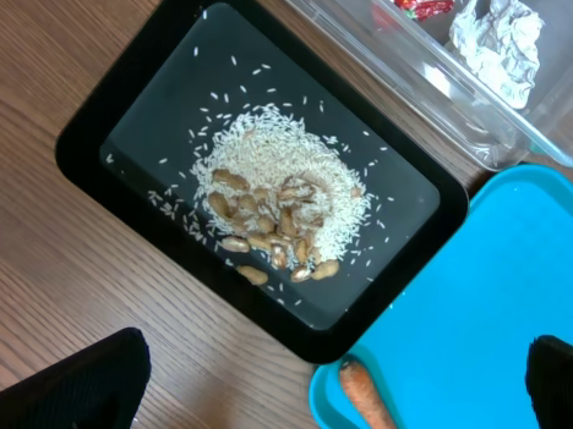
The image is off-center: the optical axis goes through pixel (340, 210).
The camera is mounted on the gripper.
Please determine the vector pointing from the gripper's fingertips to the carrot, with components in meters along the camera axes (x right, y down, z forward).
[0.018, 0.122, 0.256]
